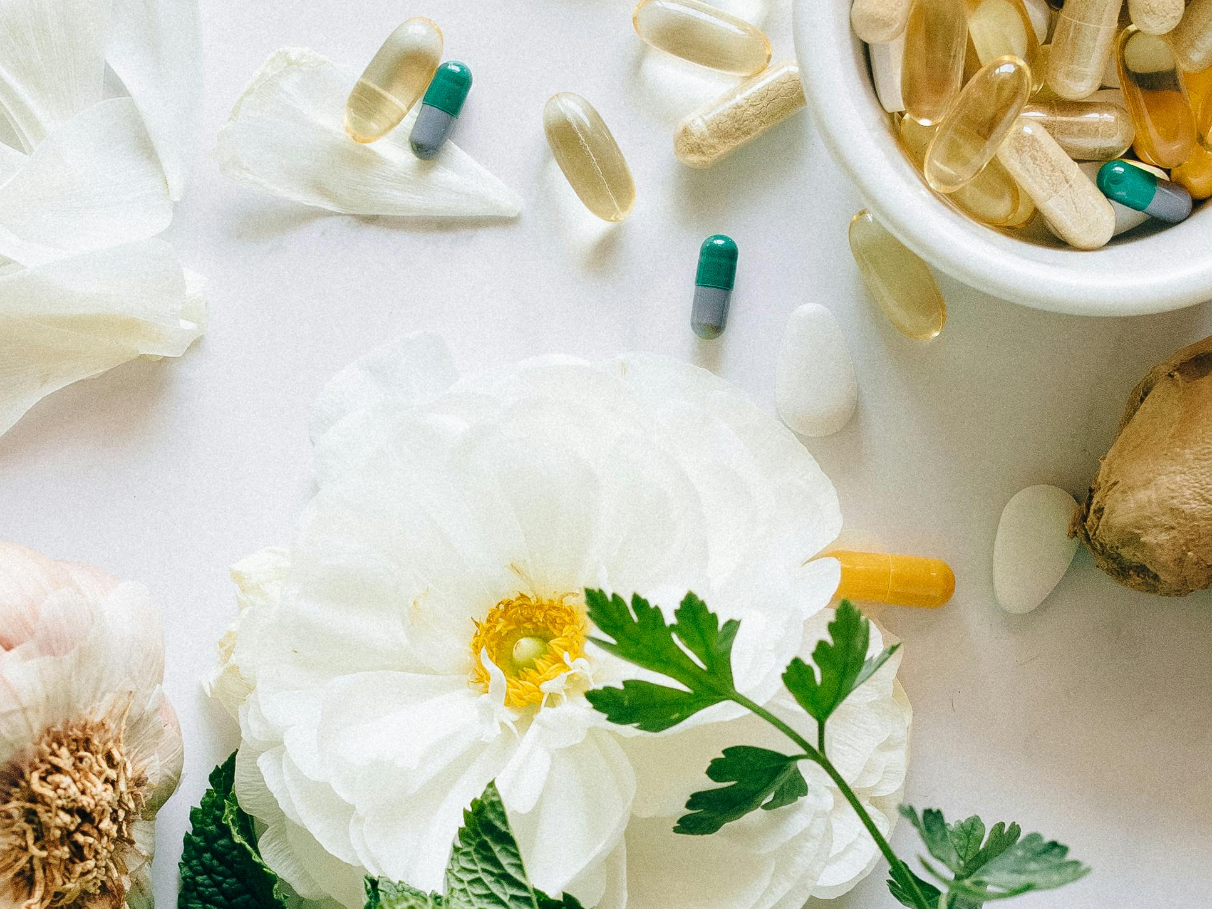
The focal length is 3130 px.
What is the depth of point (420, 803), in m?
0.395
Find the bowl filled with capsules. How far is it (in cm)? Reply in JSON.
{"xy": [1107, 3], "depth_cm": 41.5}
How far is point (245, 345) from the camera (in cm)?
44.2
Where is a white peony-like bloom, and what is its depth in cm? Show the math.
Location: (509, 659)
Edges: (314, 457), (837, 894)
Size in the image = √((837 - 314)² + (894 - 457)²) = 682 px
Real size ≈ 8.7 cm
Depth = focal length · real size / size in the image = 3130 · 8.7 / 682 = 39.9 cm
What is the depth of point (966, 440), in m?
0.438
